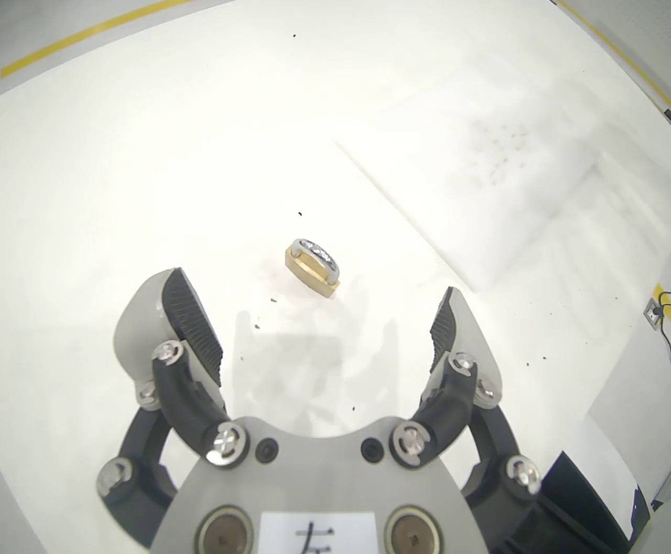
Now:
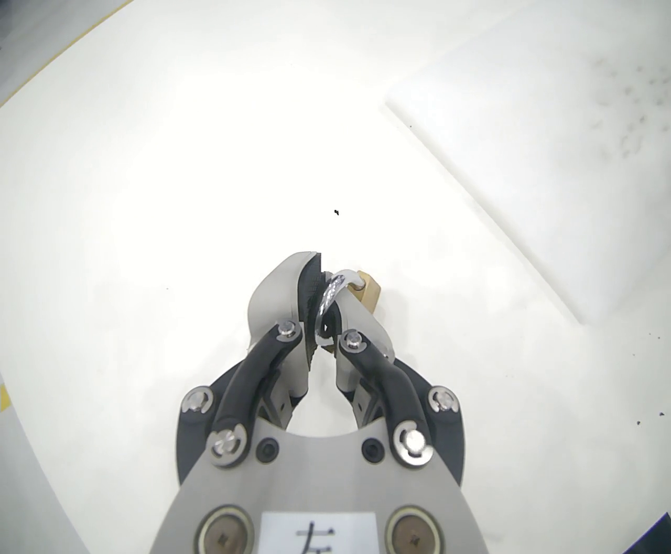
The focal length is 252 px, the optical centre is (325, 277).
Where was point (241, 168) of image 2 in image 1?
[223, 178]
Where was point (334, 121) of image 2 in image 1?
[297, 150]
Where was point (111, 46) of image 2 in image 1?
[102, 69]
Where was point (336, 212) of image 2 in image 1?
[299, 213]
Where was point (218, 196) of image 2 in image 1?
[202, 198]
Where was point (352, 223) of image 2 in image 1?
[312, 222]
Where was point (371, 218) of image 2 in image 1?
[326, 219]
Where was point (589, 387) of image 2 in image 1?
[486, 337]
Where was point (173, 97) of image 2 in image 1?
[162, 118]
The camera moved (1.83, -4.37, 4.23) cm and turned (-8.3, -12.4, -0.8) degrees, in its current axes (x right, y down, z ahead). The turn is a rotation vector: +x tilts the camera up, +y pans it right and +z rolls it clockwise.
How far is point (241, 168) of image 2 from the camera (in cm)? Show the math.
In image 1: (223, 178)
Lens distortion: small
Corrected for the turn = (223, 178) rotated by (8.3, 12.4, 0.8) degrees = (279, 140)
Parallax in x = 279 - 241 = 38 px
Pixels from centre = 279 - 325 = -46 px
Depth = (focal length × move right - pixels from centre × move ahead) / parallax = (252 × 1.83 - (-46) × 4.23) / 38 = (461.16 - (-194.58)) / 38 = 655.74 / 38 = 17.3 cm
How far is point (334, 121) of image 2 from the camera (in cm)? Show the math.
In image 1: (297, 150)
Lens distortion: small
Corrected for the turn = (297, 150) rotated by (8.3, 12.4, 0.8) degrees = (354, 100)
Parallax in y = 100 - 121 = -21 px
Pixels from centre = 100 - 277 = -177 px
Depth = (focal length × move down - pixels from centre × move ahead) / parallax = (252 × (-4.37) - (-177) × 4.23) / (-21) = (-1101.24 - (-748.71)) / (-21) = -352.53 / (-21) = 16.8 cm
